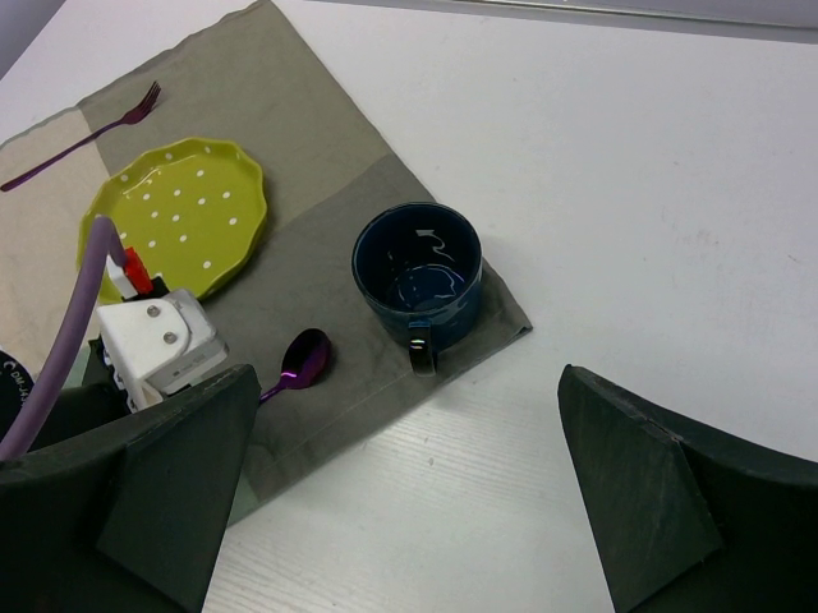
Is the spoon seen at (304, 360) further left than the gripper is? yep
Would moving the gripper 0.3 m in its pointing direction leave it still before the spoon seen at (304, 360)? nope
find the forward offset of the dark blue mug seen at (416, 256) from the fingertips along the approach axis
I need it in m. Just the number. 0.217
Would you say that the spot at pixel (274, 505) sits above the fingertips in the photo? nope
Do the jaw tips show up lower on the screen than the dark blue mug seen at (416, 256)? yep
